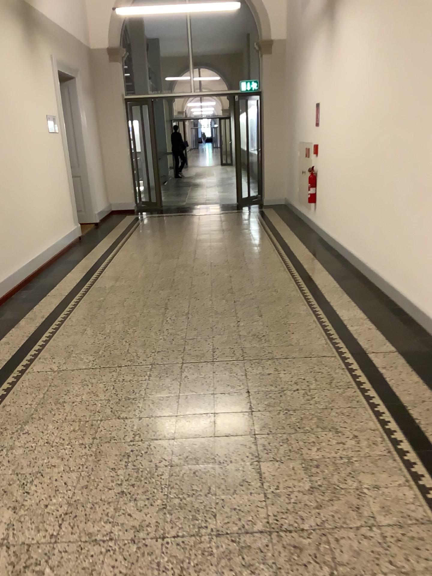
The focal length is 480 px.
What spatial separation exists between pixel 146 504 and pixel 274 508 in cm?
52

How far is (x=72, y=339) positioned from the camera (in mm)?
3584

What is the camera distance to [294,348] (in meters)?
3.27

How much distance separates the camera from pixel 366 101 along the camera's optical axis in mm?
4504

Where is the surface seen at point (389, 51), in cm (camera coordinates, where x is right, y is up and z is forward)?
(141, 191, 392)

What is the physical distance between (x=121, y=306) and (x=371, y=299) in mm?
2159

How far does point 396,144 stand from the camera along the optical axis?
385cm

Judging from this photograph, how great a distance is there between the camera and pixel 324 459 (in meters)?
2.15

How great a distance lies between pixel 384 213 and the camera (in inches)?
165

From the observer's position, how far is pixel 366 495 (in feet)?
6.33

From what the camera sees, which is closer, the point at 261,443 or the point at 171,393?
the point at 261,443

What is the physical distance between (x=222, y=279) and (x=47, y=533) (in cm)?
327

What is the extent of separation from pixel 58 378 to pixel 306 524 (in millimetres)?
1824

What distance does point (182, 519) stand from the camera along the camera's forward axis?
1855 millimetres

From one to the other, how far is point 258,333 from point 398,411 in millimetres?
1293

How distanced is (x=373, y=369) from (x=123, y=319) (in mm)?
2001

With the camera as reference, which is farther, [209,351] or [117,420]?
[209,351]

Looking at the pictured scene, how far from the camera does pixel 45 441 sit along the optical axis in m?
2.39

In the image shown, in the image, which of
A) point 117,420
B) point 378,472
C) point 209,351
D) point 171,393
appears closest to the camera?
point 378,472

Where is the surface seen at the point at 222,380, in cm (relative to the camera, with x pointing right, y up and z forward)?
(4, -56, 289)

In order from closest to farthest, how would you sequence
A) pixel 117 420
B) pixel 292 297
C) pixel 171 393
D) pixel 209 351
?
pixel 117 420, pixel 171 393, pixel 209 351, pixel 292 297

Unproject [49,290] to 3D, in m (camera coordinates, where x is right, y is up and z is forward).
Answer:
(-1.67, -0.04, 4.78)
